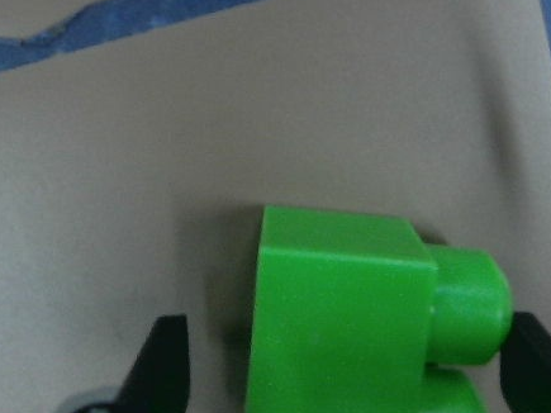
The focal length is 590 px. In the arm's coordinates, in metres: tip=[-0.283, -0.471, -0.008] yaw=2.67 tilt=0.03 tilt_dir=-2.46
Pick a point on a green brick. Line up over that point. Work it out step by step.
Green brick: pixel (335, 313)
Where the gripper would land: (342, 333)
Error right in the picture ≈ -0.003 m
Error up in the picture ≈ 0.020 m
Picture right, in the arm's axes = (cos(yaw), sin(yaw)) = (cos(2.67), sin(2.67)) = (-0.891, 0.454)
Picture up, in the arm's axes = (-sin(yaw), cos(yaw)) = (-0.454, -0.891)
Move = error right · picture right + error up · picture up = -0.003 · (-0.891, 0.454) + 0.020 · (-0.454, -0.891) = (-0.006, -0.019) m
New position = tip + move = (-0.283, -0.471) + (-0.006, -0.019) = (-0.289, -0.490) m
Length of the move = √((-0.006)² + (-0.019)²) = 0.01992 m
Lined up before moving (within 0.02 m)? 0.01992 < 0.02, so yes
